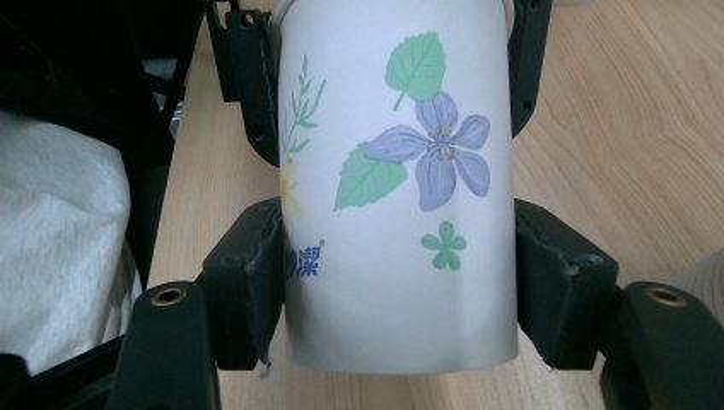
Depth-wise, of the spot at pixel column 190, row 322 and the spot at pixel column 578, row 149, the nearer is the spot at pixel column 190, row 322.
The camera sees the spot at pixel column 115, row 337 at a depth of 19.5 cm.
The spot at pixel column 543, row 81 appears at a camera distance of 24.3 cm.
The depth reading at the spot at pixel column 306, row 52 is 7.8 cm.
